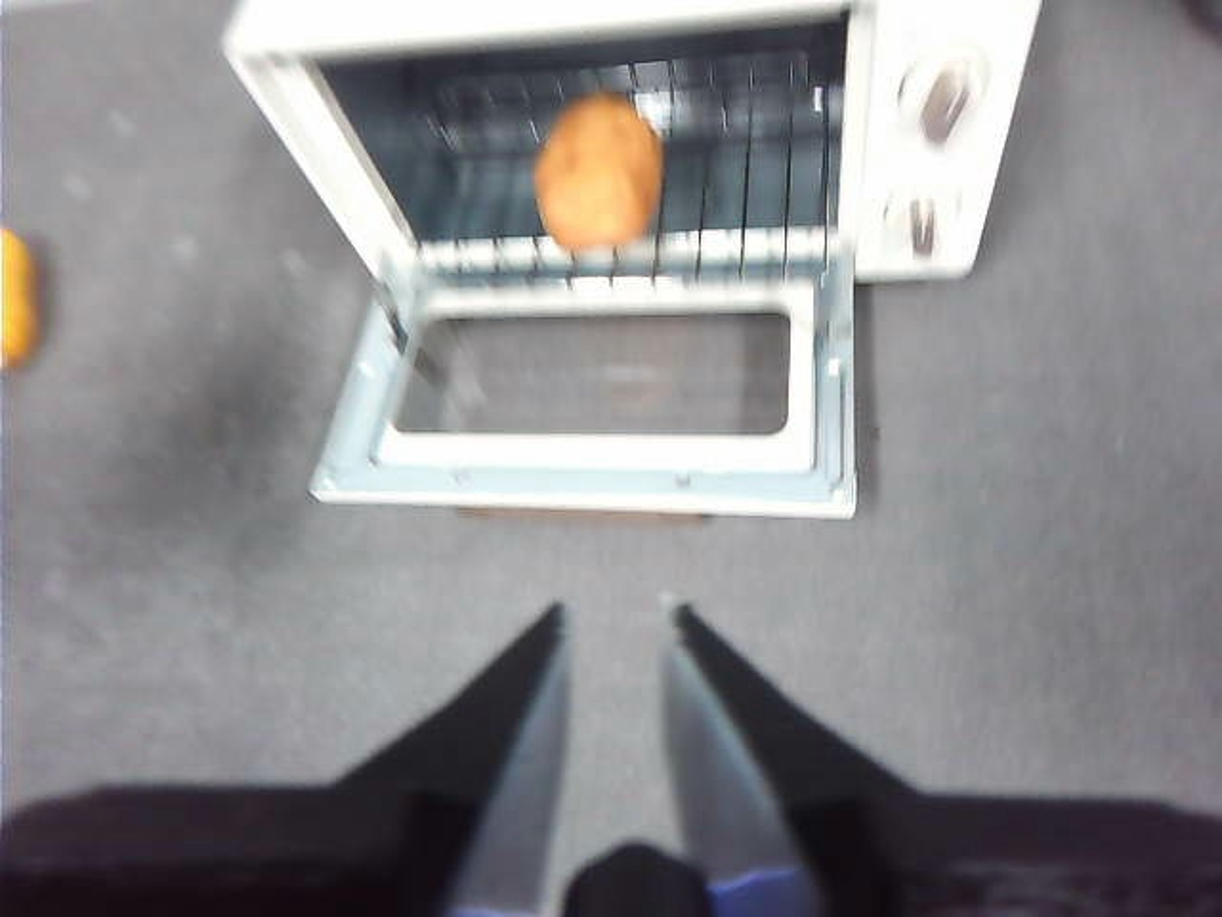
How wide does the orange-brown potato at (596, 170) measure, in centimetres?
About 6.9cm.

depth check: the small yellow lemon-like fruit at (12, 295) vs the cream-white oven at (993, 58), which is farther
The small yellow lemon-like fruit.

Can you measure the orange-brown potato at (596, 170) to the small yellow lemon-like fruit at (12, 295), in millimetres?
About 458mm.

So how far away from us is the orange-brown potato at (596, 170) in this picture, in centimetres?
About 43.7cm.

